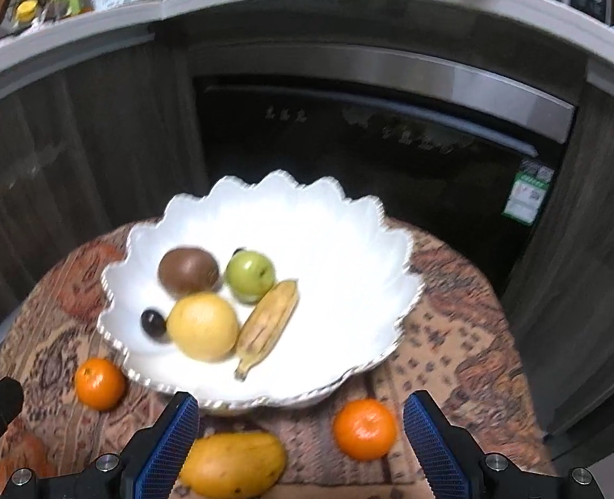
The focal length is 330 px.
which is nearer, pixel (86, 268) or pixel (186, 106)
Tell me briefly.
pixel (86, 268)
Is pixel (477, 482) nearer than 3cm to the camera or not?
no
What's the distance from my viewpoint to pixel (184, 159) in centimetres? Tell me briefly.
Close to 64.0cm.
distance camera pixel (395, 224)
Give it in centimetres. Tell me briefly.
Looks like 43.5cm.
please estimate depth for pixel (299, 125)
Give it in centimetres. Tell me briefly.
It's roughly 48.7cm from the lens.
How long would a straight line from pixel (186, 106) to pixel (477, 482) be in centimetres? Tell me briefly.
67.2cm or so.
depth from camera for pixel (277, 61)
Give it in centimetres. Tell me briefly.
It's about 43.5cm away.
